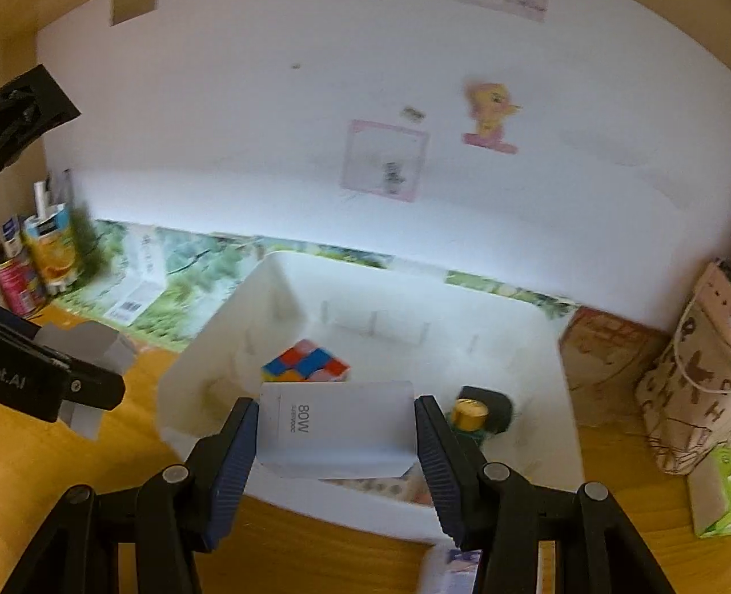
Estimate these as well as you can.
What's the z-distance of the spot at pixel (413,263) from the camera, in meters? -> Approximately 0.364 m.
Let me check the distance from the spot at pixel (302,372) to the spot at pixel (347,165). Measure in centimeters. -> The distance is about 19.5 cm.
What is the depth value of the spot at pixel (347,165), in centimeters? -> It's about 32.1 cm away.
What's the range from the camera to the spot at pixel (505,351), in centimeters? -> Close to 38.4 cm.
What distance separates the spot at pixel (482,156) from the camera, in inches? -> I'd estimate 11.4 in.
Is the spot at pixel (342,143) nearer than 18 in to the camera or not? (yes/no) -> yes
